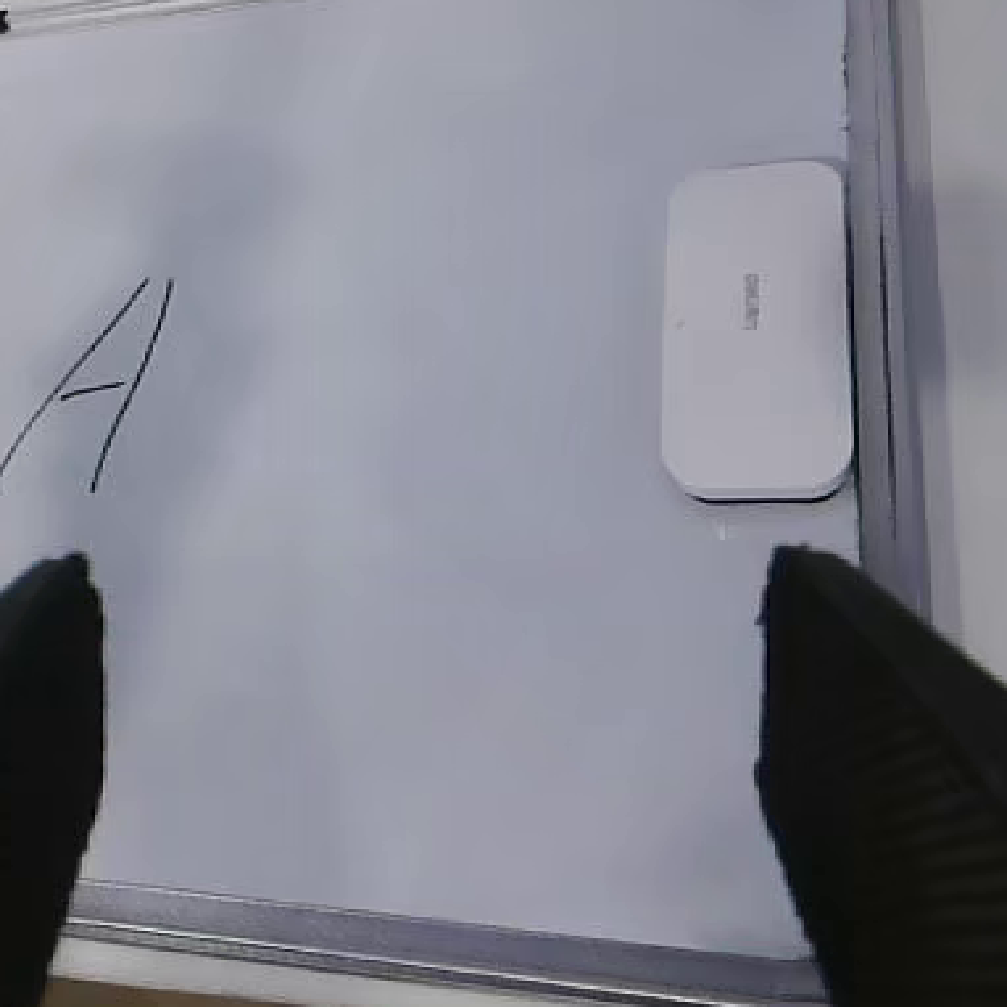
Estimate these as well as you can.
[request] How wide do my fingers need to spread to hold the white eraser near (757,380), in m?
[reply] Approx. 0.063 meters.
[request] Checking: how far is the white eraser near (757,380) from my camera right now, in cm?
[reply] Approx. 45.4 centimeters.
